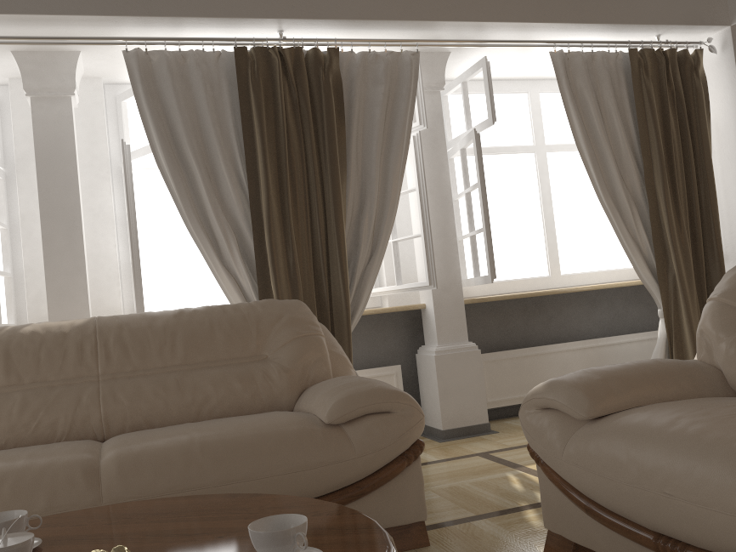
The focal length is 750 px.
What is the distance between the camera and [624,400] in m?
2.13

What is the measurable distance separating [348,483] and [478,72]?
298cm

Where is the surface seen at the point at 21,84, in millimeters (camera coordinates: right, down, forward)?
(-1947, -1075, 4206)

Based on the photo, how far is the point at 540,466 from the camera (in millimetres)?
2306

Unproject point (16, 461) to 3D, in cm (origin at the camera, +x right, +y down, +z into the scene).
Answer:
(-106, 56, 227)

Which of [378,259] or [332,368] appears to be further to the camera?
[378,259]

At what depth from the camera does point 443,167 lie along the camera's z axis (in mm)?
4568

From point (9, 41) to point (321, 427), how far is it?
2439 millimetres

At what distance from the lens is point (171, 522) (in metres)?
1.69

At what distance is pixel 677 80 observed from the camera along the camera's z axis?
4.63m

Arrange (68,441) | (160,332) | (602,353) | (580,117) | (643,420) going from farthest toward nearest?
(602,353) → (580,117) → (160,332) → (68,441) → (643,420)

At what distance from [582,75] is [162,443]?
3.33m

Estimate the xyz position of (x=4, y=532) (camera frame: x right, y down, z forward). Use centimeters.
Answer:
(-66, 46, 137)

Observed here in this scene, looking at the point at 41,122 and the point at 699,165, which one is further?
the point at 699,165

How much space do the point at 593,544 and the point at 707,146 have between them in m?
3.27

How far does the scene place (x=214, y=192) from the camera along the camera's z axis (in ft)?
12.4

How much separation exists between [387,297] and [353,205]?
0.95 meters

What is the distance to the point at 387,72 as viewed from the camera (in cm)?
409

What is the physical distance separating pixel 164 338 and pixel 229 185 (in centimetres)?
110

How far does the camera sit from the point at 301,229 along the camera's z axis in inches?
151

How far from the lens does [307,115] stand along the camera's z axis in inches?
153

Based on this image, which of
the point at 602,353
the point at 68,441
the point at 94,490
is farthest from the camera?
the point at 602,353

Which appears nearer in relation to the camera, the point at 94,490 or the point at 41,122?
the point at 94,490
